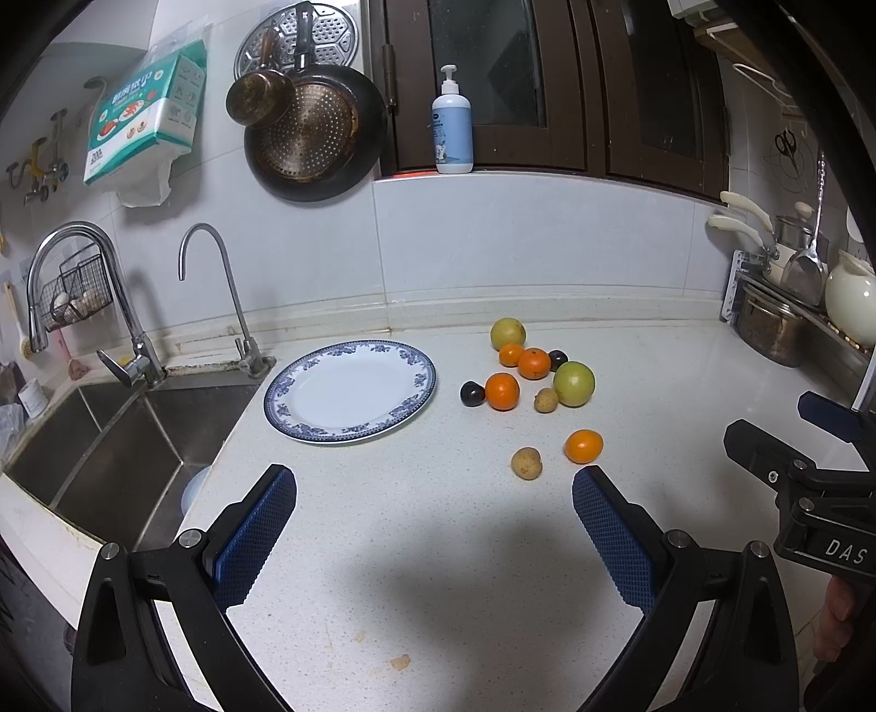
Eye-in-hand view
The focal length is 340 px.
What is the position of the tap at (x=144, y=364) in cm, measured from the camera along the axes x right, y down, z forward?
(-55.2, -1.4, 46.3)

